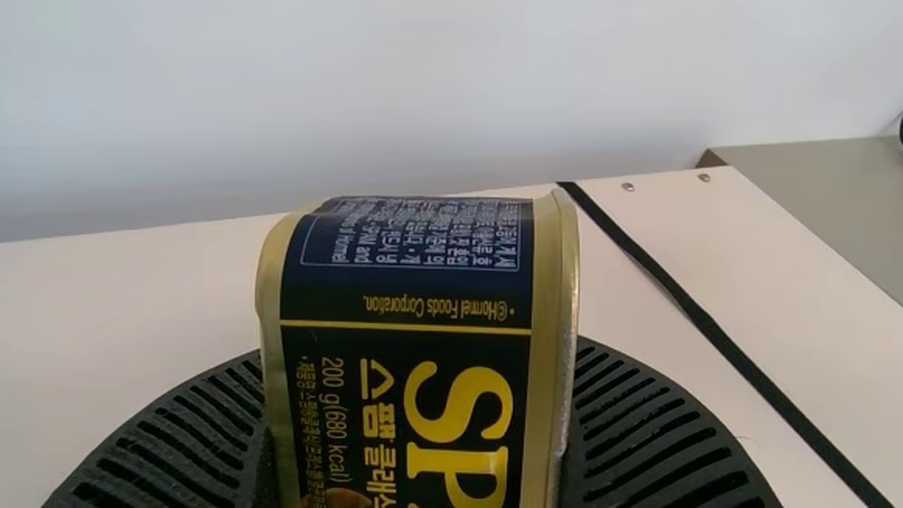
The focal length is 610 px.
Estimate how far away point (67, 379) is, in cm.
30.8
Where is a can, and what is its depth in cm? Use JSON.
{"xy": [420, 316], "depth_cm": 8.9}
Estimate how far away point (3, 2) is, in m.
0.303
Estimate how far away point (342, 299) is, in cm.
8.9
